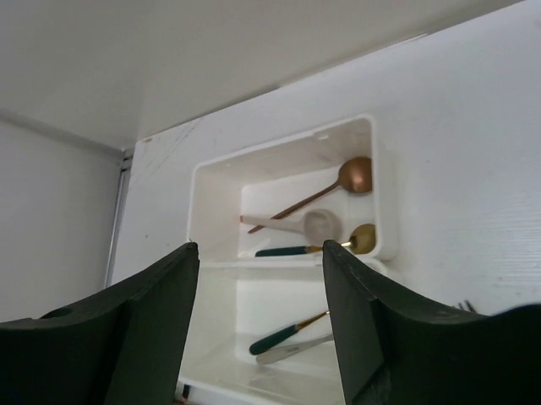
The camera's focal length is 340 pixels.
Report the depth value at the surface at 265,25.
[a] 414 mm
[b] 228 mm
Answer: [a] 414 mm
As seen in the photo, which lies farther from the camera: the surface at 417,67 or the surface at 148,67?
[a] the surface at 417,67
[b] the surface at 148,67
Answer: [b] the surface at 148,67
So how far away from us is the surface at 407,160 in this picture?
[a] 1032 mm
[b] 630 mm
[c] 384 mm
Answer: [c] 384 mm
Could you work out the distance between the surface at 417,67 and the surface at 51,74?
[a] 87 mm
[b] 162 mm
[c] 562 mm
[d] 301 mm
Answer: [c] 562 mm
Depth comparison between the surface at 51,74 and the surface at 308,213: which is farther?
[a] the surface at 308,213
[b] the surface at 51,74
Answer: [b] the surface at 51,74
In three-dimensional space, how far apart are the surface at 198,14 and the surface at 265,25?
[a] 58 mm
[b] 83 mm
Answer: [b] 83 mm
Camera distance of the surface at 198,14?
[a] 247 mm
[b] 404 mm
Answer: [b] 404 mm
